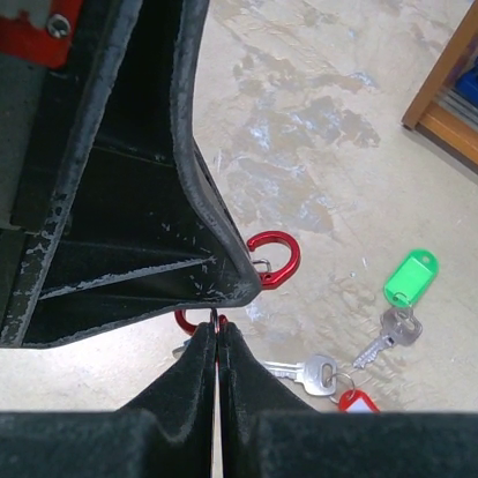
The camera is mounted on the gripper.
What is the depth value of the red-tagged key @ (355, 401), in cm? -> It's 26.5 centimeters away.
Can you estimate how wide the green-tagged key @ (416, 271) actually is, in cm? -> I'd estimate 2.3 centimeters.
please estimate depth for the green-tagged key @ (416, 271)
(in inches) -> About 11.8 inches.
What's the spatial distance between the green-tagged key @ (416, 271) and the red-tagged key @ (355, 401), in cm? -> Straight line: 9.8 centimeters.
